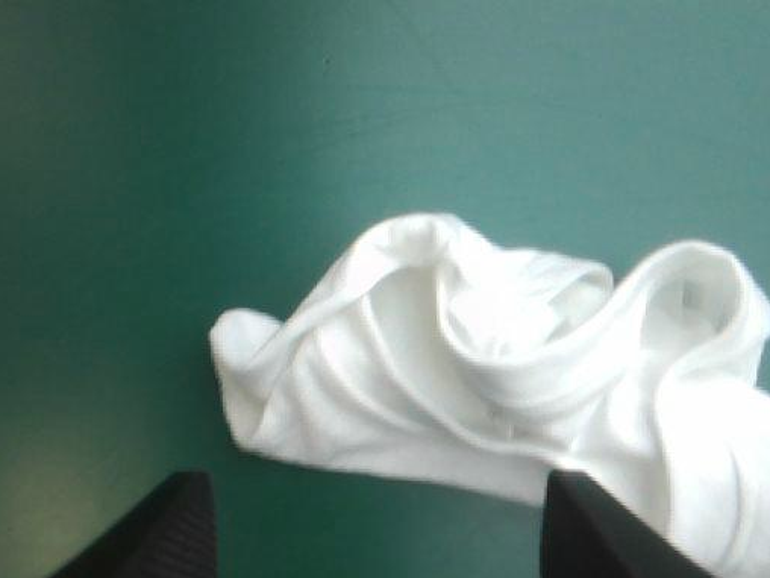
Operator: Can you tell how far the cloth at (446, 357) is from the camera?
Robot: 26 centimeters
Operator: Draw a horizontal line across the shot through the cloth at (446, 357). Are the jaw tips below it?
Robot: Yes
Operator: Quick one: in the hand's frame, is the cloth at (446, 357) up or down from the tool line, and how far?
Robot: Down by 3 centimeters
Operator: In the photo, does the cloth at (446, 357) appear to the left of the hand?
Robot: No
